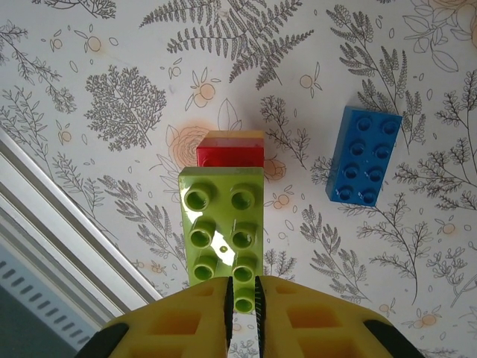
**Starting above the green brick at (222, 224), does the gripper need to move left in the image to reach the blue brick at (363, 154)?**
No

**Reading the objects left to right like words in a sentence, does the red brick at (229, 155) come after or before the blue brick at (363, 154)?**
Before

